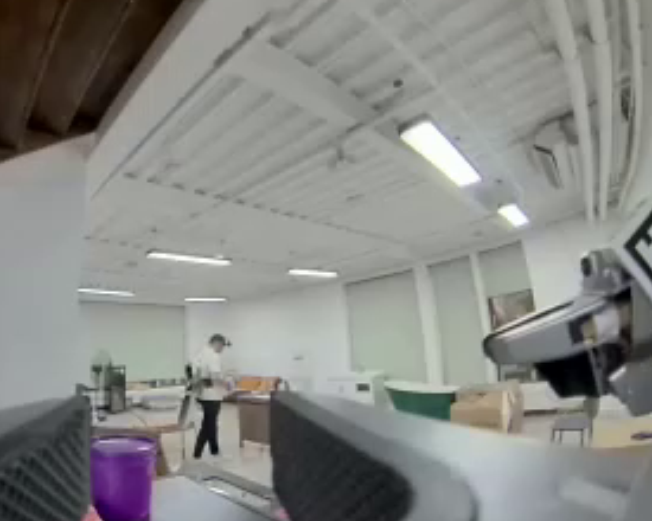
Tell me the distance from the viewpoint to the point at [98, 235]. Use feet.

Roughly 11 feet.

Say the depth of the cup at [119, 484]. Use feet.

Roughly 2 feet.

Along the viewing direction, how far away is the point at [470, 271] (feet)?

Roughly 19 feet.

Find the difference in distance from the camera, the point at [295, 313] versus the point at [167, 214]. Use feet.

Roughly 12 feet.

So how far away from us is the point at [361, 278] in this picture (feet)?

Roughly 22 feet.

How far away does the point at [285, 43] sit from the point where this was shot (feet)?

Roughly 5 feet.

